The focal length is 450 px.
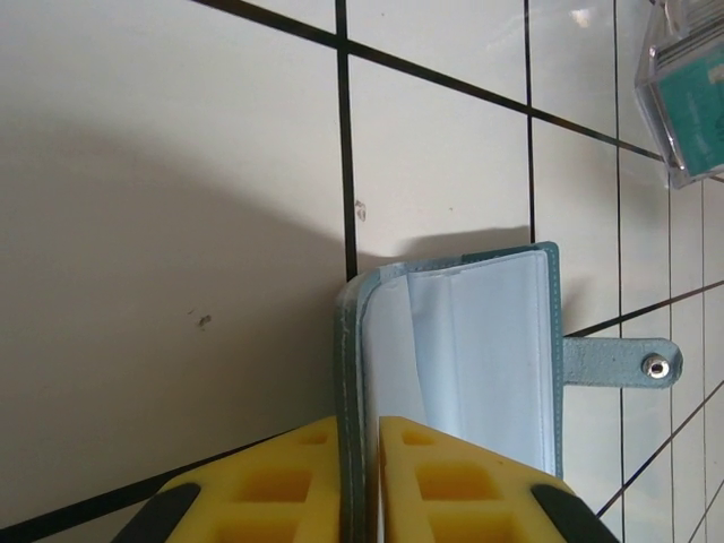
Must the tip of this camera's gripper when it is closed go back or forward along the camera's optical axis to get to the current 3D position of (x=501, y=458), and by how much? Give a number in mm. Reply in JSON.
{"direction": "back", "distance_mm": 22}

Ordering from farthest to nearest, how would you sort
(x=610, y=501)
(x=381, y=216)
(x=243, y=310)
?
(x=610, y=501) → (x=381, y=216) → (x=243, y=310)

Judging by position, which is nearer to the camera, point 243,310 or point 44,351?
point 44,351

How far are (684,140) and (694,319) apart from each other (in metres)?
0.16

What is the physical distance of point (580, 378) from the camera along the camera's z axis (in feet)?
0.58

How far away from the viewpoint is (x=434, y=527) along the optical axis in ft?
0.18

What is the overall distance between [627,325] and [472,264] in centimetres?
16.7

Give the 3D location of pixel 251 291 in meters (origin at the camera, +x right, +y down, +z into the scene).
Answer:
(-0.025, 0.004, 0.102)

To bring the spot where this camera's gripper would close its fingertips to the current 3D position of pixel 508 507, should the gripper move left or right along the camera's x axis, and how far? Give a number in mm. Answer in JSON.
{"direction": "right", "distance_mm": 18}

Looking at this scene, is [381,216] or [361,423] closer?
[361,423]

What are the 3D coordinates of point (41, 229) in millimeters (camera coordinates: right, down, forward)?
(-54, -8, 76)

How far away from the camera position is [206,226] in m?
0.10

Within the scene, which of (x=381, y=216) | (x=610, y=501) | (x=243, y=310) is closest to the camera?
(x=243, y=310)

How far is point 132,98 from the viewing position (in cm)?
8.5

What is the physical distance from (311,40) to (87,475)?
0.11m

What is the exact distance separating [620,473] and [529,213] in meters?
0.18

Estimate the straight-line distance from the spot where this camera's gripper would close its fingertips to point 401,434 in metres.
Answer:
0.01

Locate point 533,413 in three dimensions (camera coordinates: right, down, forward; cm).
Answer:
(7.1, 5.7, 18.2)

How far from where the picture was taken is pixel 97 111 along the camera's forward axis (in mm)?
81

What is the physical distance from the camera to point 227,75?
97 millimetres

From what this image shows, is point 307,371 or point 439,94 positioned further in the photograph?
point 439,94

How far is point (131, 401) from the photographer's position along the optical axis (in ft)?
0.28

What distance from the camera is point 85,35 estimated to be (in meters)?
0.08

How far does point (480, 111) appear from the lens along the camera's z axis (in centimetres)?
16.1

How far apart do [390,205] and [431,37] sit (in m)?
0.06

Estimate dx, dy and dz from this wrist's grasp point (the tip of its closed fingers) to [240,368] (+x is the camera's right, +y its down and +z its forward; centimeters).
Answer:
(-2.8, -1.3, 0.6)
